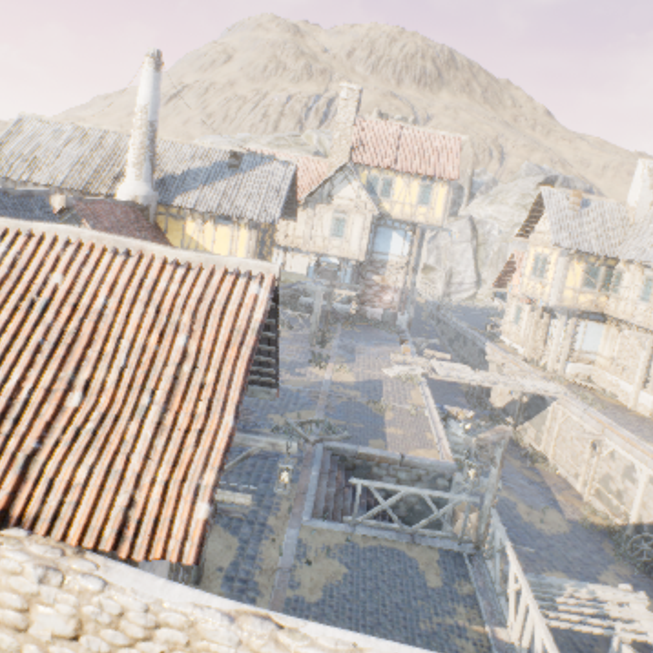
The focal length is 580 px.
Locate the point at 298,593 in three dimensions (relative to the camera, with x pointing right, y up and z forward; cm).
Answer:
(-49, -492, 1106)

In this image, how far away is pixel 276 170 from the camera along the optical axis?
28.0 metres

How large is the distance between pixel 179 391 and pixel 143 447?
85cm

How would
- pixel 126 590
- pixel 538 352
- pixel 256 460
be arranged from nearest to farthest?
1. pixel 126 590
2. pixel 256 460
3. pixel 538 352

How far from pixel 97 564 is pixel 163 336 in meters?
3.02

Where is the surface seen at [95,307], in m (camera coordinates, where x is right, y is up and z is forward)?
(-3.25, 0.29, 8.48)

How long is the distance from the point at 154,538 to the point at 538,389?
948 inches

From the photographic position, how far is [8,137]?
2782 cm

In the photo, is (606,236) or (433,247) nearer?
(606,236)

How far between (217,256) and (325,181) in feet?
93.0

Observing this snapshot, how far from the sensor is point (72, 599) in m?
6.22

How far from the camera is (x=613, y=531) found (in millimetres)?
21856

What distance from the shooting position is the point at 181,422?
7.64 metres

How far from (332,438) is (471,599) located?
723 centimetres

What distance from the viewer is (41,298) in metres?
8.51

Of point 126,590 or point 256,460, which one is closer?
point 126,590

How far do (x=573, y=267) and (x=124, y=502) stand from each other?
2767cm

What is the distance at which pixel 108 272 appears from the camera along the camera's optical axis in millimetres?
8819

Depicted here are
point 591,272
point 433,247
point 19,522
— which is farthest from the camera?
point 433,247

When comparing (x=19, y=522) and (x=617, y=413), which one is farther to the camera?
(x=617, y=413)

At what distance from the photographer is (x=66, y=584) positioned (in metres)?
6.21

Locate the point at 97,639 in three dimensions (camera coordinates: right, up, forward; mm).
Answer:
(-2314, -3178, 6238)

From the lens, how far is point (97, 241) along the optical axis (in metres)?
9.06
